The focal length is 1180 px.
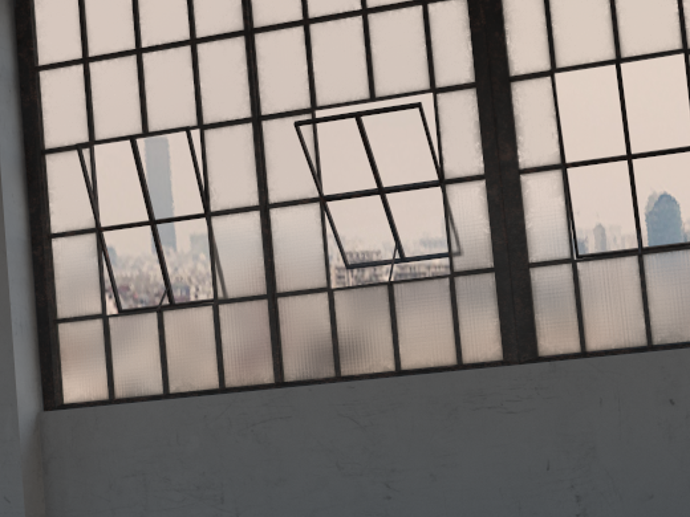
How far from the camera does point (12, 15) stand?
6.42m

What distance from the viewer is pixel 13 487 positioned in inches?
234

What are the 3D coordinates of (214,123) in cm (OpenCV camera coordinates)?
(-66, -68, 606)

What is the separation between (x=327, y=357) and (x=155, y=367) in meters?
0.92

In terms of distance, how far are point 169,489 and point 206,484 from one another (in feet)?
0.66

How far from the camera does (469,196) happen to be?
5.65 m

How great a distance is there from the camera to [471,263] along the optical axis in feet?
18.4

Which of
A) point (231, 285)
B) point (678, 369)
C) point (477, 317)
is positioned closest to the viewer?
point (678, 369)

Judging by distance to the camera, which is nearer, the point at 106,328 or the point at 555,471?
the point at 555,471

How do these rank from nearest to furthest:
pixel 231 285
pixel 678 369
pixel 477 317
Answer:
1. pixel 678 369
2. pixel 477 317
3. pixel 231 285

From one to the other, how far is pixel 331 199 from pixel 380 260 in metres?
0.45

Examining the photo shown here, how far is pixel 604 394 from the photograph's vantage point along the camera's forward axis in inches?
209

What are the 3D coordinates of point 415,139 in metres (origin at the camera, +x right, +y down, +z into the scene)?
(0.34, -0.56, 5.56)

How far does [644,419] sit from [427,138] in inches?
64.5

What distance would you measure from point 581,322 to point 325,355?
49.8 inches

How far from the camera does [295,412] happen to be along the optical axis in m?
5.73

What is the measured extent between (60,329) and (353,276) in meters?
6.13

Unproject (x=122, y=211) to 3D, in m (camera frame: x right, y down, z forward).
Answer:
(-1.14, -0.24, 6.15)

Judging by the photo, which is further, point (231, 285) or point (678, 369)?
point (231, 285)

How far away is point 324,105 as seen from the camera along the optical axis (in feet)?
19.4

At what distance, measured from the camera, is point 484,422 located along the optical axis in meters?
5.45

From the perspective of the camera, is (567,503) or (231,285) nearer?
(567,503)

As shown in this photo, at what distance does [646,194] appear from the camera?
5.46 meters
